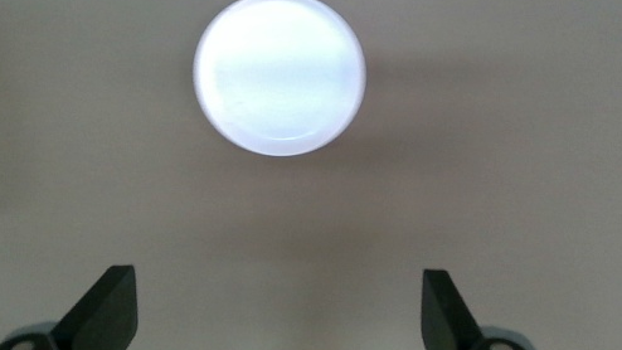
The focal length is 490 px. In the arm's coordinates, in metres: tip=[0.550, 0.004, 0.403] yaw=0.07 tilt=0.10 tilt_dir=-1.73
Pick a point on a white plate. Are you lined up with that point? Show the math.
White plate: at (281, 73)
Spot straight below the gripper: (310, 81)
Gap right in the picture ≈ -0.032 m
Gap up in the picture ≈ 0.009 m
Picture right, in the arm's axes = (cos(yaw), sin(yaw)) = (cos(0.07), sin(0.07)) = (0.998, 0.070)
Picture up, in the arm's axes = (-sin(yaw), cos(yaw)) = (-0.070, 0.998)
Move = gap right × picture right + gap up × picture up = -0.032 × (0.998, 0.070) + 0.009 × (-0.070, 0.998) = (-0.033, 0.007) m
New position = tip + move = (0.550, 0.004) + (-0.033, 0.007) = (0.517, 0.011) m
Length of the move = √((-0.033)² + 0.007²) = 0.034 m
Lined up (within 0.02 m)? 0.034 ≥ 0.02, so no
